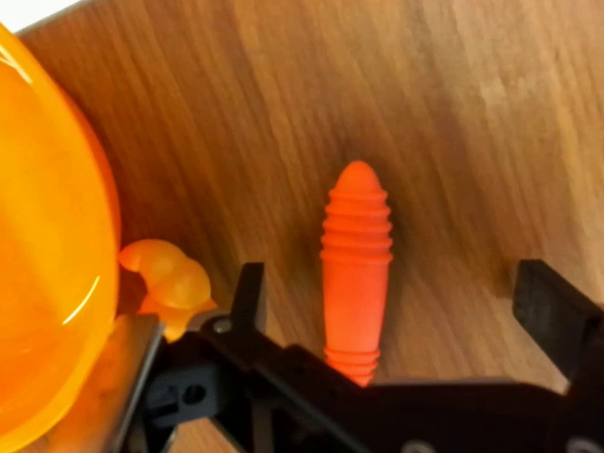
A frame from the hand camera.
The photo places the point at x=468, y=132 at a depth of 15.9 cm.
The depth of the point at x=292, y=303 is 18.1 cm.
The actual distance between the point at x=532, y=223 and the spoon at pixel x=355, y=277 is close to 6.8 cm.
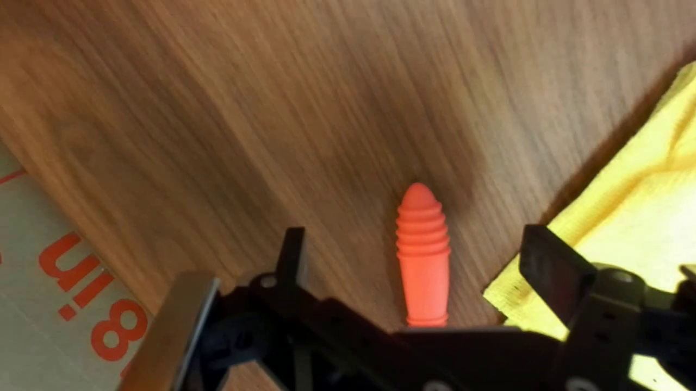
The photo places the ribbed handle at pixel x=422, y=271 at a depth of 18.2 cm.
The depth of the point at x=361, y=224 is 19.0 cm.
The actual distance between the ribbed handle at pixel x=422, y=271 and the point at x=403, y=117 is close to 7.0 cm.
